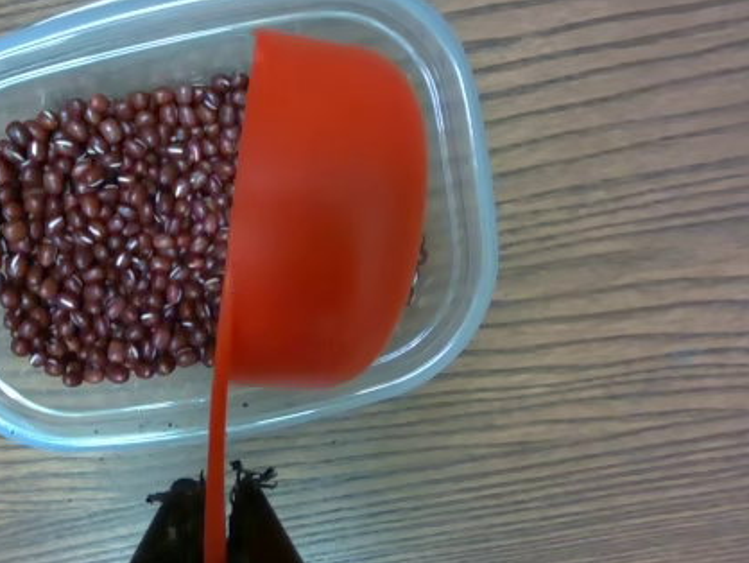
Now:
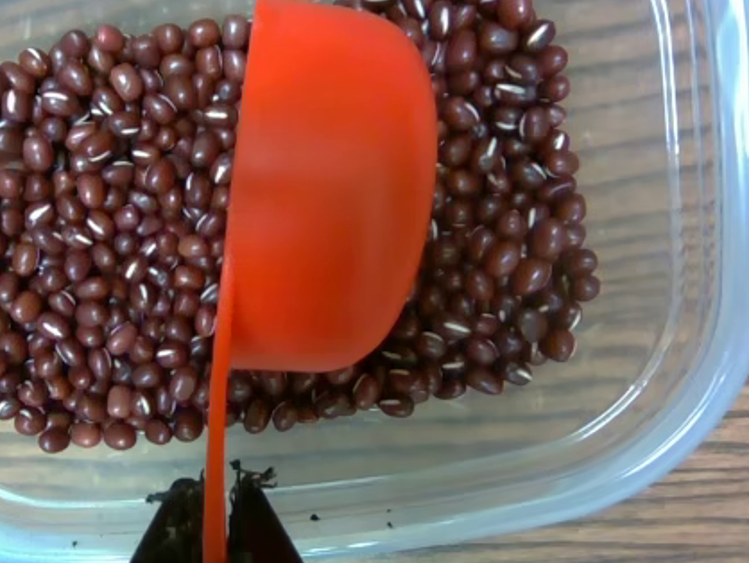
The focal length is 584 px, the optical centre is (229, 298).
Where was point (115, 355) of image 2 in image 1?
[112, 320]
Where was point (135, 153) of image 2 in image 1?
[119, 179]
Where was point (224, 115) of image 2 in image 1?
[181, 150]
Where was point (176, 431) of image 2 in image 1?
[157, 369]
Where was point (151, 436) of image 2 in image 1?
[139, 373]
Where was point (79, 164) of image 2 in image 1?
[81, 188]
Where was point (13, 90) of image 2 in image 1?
[34, 140]
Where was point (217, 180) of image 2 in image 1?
[177, 195]
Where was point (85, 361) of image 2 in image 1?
[91, 324]
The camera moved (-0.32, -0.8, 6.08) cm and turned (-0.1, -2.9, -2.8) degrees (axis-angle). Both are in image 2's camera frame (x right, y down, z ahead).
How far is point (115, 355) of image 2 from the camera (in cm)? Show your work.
Same point in image 1: (112, 320)
Lens distortion: small
Without the rotation = (112, 320) rotated by (0.1, 2.9, 2.8) degrees = (142, 314)
Shift in y = 314 - 355 = -41 px
Pixels from centre = 314 - 298 = 16 px
Depth = (focal length · move down - pixels from centre · move ahead) / shift = (584 · (-0.8) - 16 · 6.08) / (-41) = (-467.2 - 97.28) / (-41) = -564.48 / (-41) = 13.8 cm
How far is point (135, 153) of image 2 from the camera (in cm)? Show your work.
Same point in image 1: (119, 179)
Lens distortion: small
Without the rotation = (119, 179) rotated by (0.1, 2.9, 2.8) degrees = (155, 174)
Shift in y = 174 - 153 = 21 px
Pixels from centre = 174 - 298 = -124 px
Depth = (focal length · move down - pixels from centre · move ahead) / shift = (584 · (-0.8) - (-124) · 6.08) / 21 = (-467.2 - (-753.92)) / 21 = 286.72 / 21 = 13.7 cm
